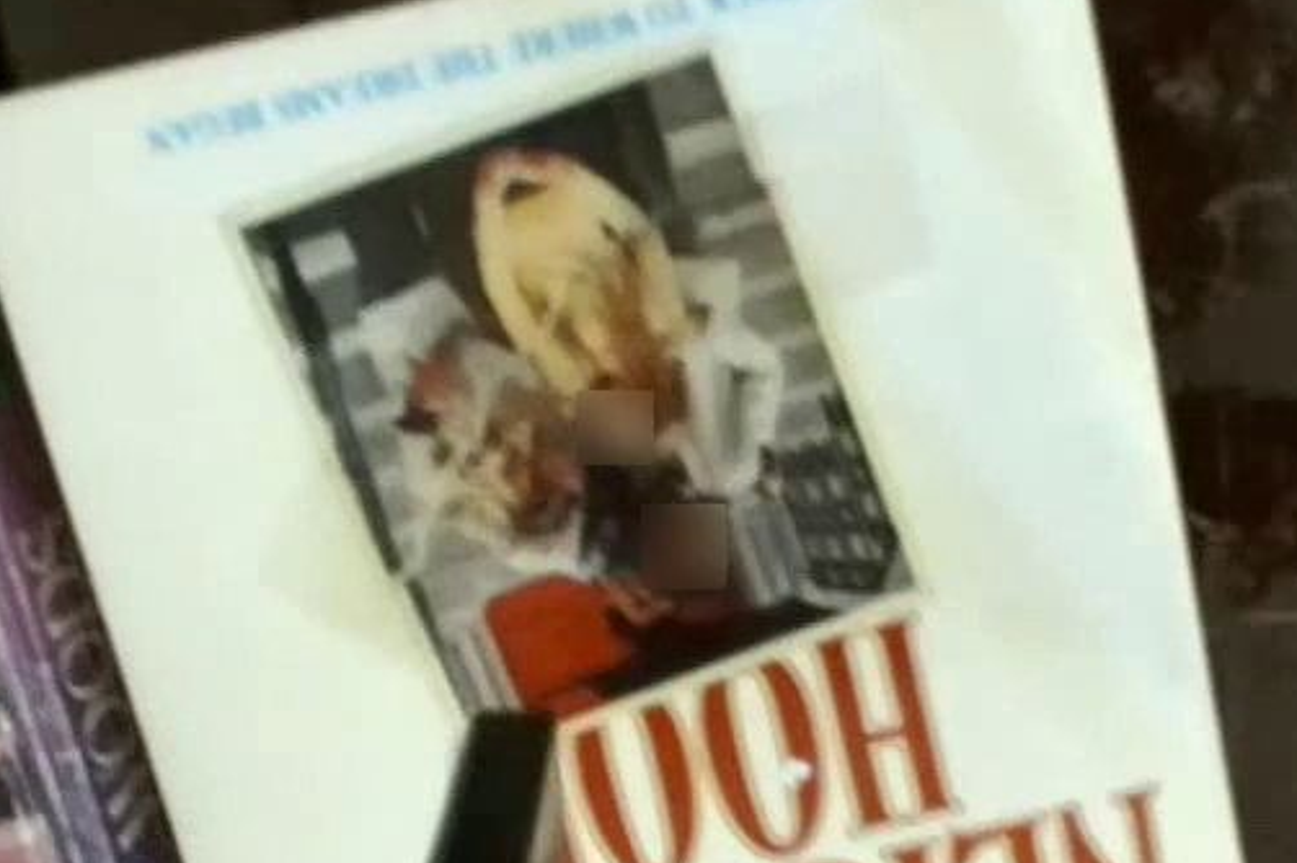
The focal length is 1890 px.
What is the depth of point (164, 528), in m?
0.198
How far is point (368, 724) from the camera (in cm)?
20.7
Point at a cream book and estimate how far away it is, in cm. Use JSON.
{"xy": [569, 295], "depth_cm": 19.9}
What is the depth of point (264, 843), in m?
0.208
